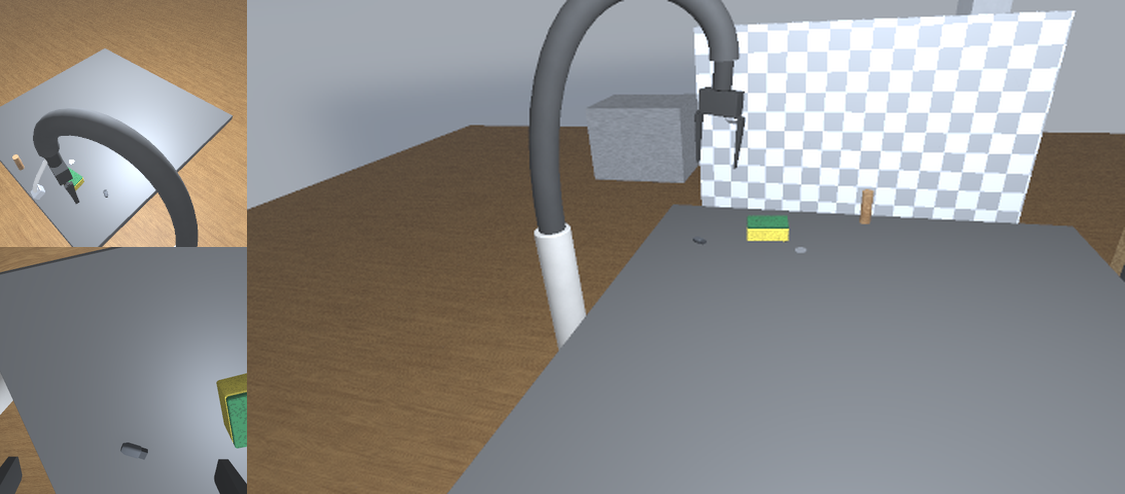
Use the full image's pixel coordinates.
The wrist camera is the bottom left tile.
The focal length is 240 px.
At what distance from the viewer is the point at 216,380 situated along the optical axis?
0.828 ft

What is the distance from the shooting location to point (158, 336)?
23.7cm

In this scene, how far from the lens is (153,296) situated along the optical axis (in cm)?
22.2

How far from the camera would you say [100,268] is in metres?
0.215

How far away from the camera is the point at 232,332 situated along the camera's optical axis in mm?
231

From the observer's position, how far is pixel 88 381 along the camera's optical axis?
10.38 inches

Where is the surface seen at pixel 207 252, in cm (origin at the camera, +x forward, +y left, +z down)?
(20.5, -6.8, -9.6)

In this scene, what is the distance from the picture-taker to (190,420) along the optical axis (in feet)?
0.905

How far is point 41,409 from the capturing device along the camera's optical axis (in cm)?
28.5

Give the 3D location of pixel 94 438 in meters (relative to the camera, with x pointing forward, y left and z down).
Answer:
(0.298, 0.038, 0.087)

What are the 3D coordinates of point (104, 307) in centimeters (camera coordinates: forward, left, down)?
(22.9, 1.8, -5.9)

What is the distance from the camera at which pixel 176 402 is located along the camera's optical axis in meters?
0.267
